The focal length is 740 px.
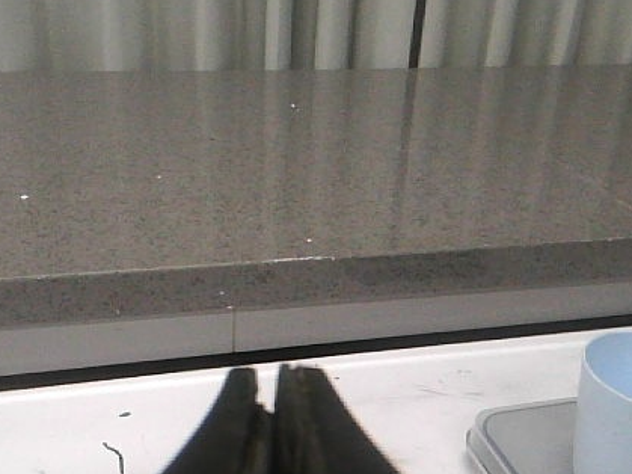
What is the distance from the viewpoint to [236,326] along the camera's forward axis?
1.923 feet

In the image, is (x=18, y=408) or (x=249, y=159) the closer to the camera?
(x=18, y=408)

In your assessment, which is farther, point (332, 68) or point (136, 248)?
point (332, 68)

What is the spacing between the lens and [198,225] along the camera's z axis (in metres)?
0.62

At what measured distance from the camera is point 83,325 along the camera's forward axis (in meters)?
0.55

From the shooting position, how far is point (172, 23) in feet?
3.71

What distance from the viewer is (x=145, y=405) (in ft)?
1.79

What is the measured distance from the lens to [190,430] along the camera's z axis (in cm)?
52.4

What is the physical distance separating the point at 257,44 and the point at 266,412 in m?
1.11

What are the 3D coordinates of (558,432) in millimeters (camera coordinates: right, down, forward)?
(156, 126, 486)

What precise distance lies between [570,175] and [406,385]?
0.32 metres

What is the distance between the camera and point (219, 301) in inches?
22.29

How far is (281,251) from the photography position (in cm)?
58.0

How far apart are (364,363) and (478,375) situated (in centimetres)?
9.3

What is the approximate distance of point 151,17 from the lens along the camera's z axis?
1126mm

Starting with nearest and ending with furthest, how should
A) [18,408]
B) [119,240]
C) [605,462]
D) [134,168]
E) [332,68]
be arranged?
[605,462] < [18,408] < [119,240] < [134,168] < [332,68]

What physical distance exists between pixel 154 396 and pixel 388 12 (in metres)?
0.82

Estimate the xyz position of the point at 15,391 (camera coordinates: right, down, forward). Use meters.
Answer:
(-0.228, 0.117, 0.551)

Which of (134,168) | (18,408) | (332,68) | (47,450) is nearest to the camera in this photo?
(47,450)

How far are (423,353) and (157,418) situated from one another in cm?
23.0

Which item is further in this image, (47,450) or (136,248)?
(136,248)

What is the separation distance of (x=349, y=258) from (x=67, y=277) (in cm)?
21.2

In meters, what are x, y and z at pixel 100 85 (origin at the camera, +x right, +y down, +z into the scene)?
(-0.300, -0.211, 1.023)
